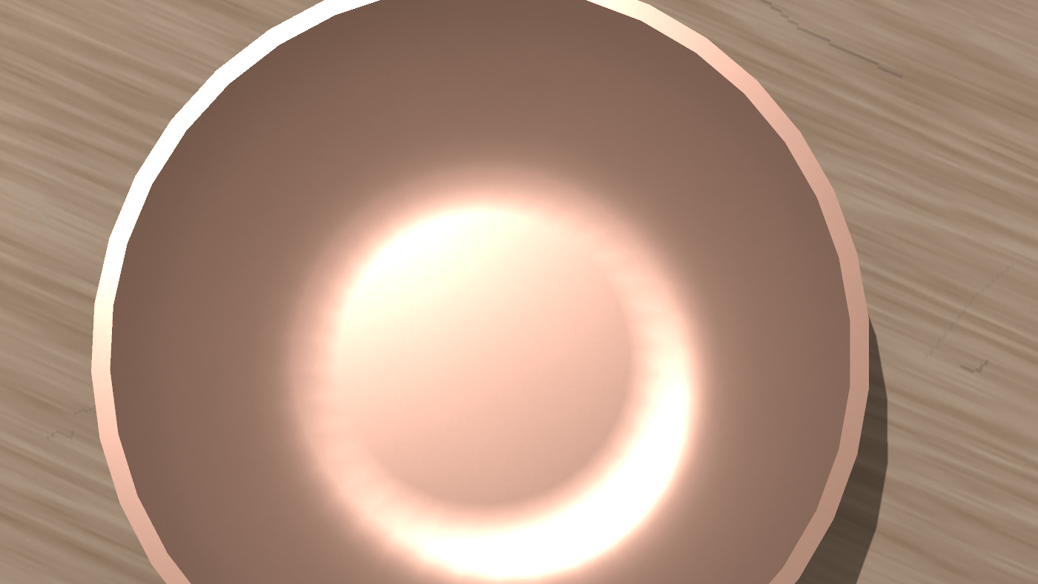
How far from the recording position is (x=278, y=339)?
1.022 feet

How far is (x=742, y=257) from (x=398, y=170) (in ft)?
0.200

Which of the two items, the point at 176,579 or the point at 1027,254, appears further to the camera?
the point at 1027,254

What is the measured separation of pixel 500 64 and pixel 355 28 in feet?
0.084

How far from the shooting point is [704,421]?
308 mm

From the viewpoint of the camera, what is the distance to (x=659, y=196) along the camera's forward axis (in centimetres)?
31.2

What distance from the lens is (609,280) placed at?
31.3 centimetres

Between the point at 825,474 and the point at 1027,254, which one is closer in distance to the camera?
the point at 825,474

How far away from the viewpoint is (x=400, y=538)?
0.308m

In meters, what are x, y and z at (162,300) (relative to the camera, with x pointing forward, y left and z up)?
(0.300, 0.059, -0.001)

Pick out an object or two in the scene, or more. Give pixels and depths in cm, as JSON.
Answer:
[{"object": "bowl", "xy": [480, 310], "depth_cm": 31.3}]

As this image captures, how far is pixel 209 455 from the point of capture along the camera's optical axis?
30.2 cm

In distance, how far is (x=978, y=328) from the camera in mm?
316

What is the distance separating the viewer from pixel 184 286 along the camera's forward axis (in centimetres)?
30.3

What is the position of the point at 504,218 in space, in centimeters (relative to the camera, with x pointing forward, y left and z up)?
(31.5, 0.2, 1.3)

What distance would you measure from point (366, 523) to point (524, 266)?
0.051 m

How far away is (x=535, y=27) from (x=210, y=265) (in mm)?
67
